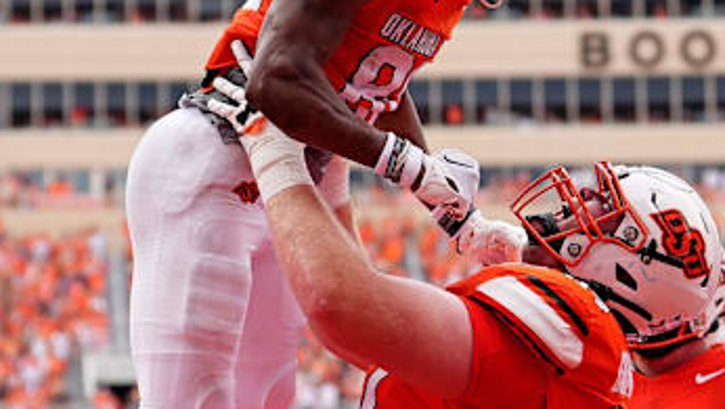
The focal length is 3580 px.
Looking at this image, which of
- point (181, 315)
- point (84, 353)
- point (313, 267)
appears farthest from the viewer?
point (84, 353)

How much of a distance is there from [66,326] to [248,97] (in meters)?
57.9

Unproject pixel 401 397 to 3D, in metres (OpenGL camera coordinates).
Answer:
(0.09, -0.46, -8.52)

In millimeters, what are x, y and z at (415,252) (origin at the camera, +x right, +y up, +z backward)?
(1109, -1001, -74471)

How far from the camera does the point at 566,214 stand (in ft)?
32.8

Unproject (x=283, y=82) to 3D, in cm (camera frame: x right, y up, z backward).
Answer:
(-20, 30, -893)

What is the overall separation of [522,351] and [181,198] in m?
2.23

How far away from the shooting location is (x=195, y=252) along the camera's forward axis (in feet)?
33.3

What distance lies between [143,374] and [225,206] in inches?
20.8

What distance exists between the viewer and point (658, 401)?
11649 millimetres

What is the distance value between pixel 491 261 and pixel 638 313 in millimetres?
1204

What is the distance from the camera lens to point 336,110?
8954 millimetres

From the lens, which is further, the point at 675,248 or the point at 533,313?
the point at 675,248

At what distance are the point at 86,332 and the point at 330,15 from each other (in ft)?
184

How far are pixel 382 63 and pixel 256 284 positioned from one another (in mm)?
823

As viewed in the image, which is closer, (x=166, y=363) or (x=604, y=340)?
(x=604, y=340)

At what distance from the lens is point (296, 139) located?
8.72 meters

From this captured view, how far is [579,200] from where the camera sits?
10.00 m

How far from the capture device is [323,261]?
7.79 meters

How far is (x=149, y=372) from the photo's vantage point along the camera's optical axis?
10.1 meters

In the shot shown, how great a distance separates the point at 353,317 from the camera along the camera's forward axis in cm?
773

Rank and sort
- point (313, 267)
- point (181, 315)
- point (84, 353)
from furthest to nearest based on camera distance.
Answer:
1. point (84, 353)
2. point (181, 315)
3. point (313, 267)

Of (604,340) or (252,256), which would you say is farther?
(252,256)
